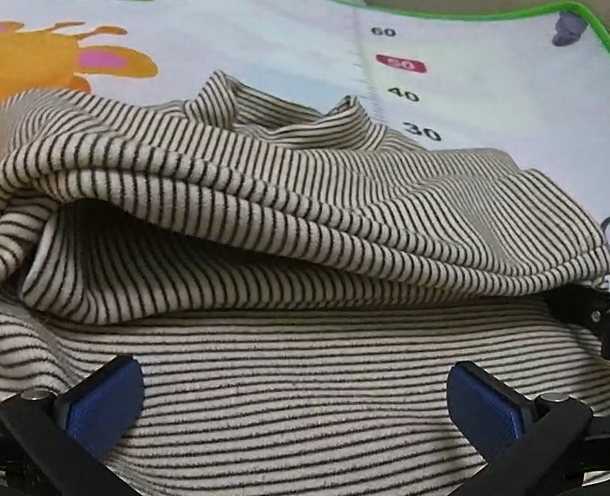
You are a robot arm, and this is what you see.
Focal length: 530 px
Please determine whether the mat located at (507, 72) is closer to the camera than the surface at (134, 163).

No

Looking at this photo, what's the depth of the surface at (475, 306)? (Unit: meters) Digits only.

0.202

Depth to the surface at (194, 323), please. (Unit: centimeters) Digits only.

16.8

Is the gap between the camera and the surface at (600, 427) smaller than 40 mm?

No

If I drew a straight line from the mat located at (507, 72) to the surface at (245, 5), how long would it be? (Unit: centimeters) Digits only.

30.4

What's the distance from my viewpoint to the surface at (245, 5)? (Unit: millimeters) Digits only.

565

